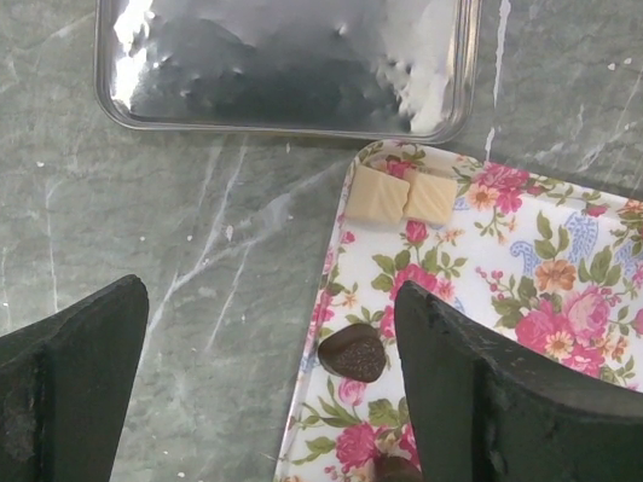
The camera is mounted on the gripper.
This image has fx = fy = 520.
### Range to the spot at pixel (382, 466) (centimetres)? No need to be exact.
Its depth is about 29 cm.

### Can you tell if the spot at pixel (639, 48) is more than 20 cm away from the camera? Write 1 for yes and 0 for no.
1

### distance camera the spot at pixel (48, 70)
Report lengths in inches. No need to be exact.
Around 9 in.

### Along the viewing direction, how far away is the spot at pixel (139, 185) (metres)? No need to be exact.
That's 0.25 m.

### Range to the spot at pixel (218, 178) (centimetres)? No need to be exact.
About 26 cm from the camera.

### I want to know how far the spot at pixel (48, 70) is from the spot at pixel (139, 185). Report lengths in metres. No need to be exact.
Around 0.07 m, point to point.

